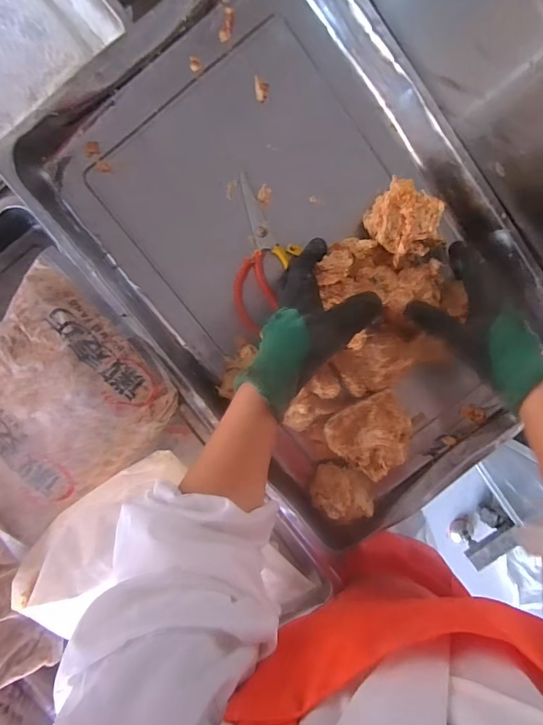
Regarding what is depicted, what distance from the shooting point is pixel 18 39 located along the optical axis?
1.609ft

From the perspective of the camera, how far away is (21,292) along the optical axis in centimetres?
44.0

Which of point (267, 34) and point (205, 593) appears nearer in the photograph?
point (205, 593)

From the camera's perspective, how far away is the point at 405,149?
47.7cm

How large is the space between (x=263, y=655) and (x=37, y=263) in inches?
16.28

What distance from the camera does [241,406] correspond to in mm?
359

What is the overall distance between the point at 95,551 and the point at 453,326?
0.398m

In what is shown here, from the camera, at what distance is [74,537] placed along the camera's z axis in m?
0.399

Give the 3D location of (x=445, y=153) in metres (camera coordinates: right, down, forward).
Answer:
(0.187, -0.224, 0.453)

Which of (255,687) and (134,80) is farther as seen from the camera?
(134,80)

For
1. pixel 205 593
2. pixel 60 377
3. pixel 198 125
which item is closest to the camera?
pixel 205 593

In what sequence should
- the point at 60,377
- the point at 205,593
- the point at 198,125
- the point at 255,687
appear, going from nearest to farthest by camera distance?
1. the point at 255,687
2. the point at 205,593
3. the point at 60,377
4. the point at 198,125

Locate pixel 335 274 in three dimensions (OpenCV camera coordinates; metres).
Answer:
(0.066, -0.091, 0.437)

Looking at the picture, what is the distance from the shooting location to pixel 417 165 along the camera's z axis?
18.86 inches

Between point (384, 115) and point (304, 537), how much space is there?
0.486 meters

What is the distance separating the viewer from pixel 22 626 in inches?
17.63

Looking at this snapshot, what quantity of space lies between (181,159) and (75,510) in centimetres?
39.6

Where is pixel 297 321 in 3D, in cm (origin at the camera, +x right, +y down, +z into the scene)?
(2.4, -3.7, 38.2)

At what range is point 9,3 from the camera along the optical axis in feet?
1.588

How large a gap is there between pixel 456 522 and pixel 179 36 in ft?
4.853

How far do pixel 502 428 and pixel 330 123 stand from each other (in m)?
0.410

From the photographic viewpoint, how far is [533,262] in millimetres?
464
